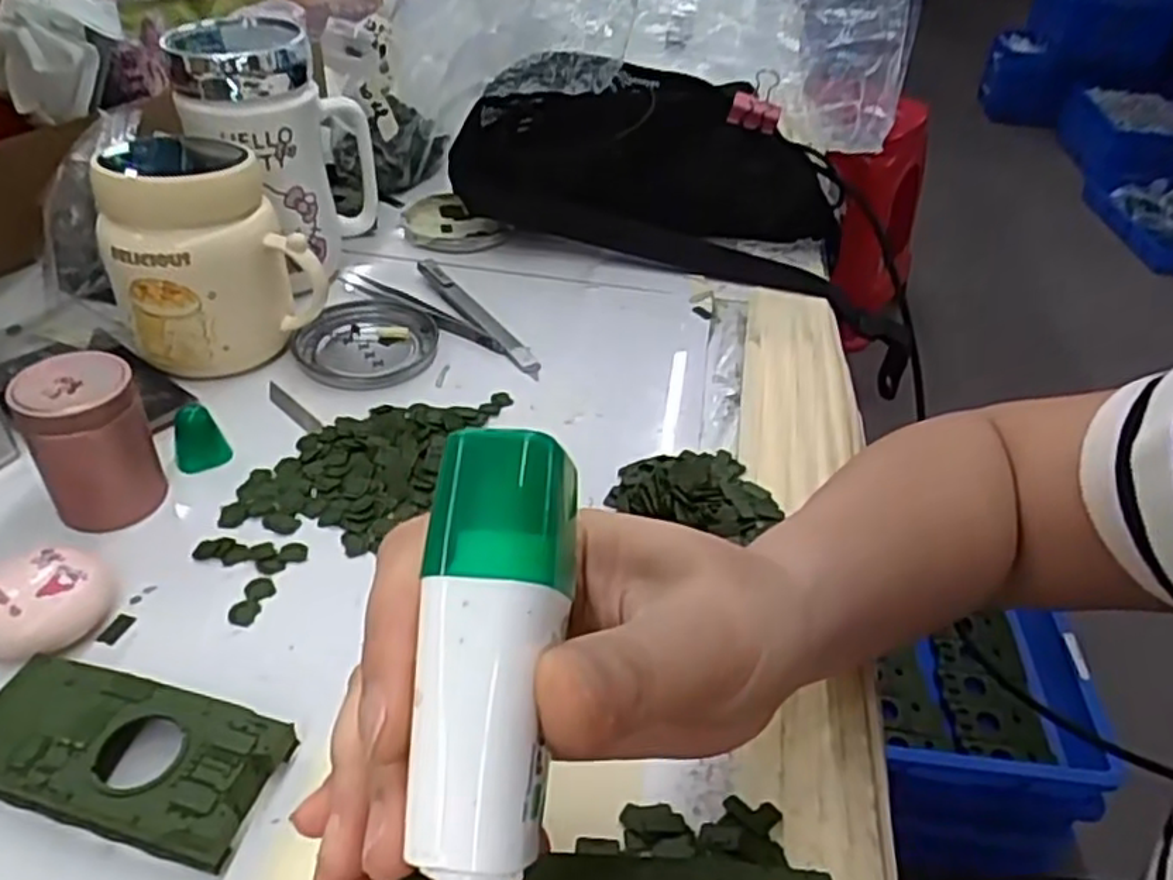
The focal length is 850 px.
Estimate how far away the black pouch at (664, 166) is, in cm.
57.1
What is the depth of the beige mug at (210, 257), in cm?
45.0
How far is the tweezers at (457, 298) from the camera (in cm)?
52.0
